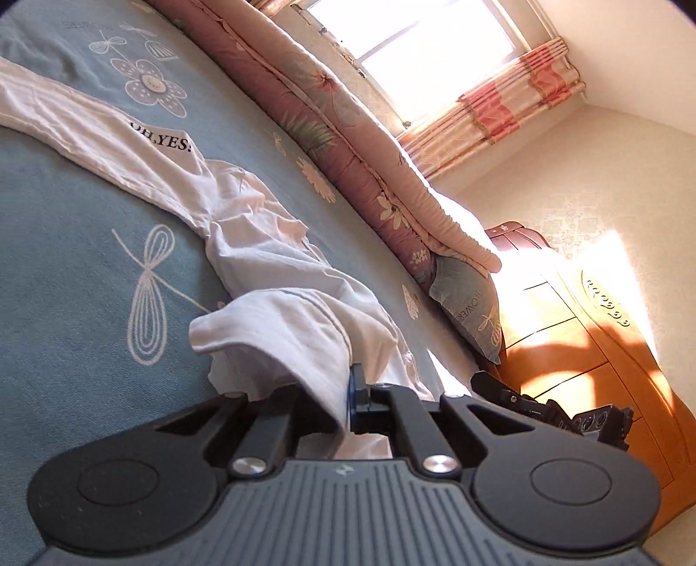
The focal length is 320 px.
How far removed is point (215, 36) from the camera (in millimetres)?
654

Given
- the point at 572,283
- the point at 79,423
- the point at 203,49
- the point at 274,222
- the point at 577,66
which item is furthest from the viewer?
the point at 577,66

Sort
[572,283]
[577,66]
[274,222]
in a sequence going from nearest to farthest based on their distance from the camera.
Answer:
[274,222] < [572,283] < [577,66]

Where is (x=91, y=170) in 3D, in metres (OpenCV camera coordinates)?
(-0.222, -0.108, 0.204)

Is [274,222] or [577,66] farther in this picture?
[577,66]

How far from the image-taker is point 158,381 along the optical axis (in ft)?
0.606

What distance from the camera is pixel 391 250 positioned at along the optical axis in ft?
3.326

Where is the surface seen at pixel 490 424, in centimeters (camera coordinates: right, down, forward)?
(4.0, 3.5, 7.7)

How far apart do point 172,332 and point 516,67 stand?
275.8cm

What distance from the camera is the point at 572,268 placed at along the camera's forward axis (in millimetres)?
1234

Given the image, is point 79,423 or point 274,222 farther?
point 274,222

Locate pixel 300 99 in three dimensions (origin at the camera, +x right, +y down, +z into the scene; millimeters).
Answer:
(-123, -549, 793)

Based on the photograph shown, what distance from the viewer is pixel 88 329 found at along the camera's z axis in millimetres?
157

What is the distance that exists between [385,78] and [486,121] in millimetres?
849

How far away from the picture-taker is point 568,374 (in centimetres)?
88.5

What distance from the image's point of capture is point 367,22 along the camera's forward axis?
6.030ft

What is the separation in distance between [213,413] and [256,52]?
0.988 m

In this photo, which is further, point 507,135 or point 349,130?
point 507,135

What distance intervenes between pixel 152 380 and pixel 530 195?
227.1cm

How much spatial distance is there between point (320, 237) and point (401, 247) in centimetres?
48.7

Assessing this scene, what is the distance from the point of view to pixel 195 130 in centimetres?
40.8

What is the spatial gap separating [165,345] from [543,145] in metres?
2.823

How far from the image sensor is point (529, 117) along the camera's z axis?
6.578ft
